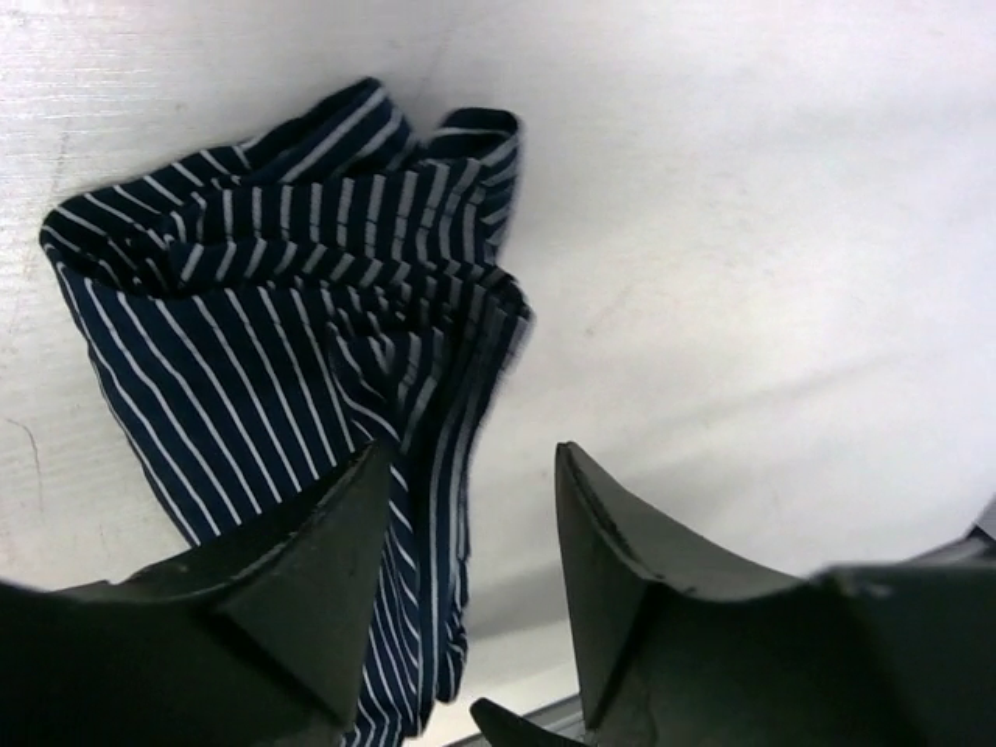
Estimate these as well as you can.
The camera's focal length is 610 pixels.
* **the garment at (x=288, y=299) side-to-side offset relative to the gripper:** left: 4 cm
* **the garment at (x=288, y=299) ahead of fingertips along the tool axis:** 2 cm
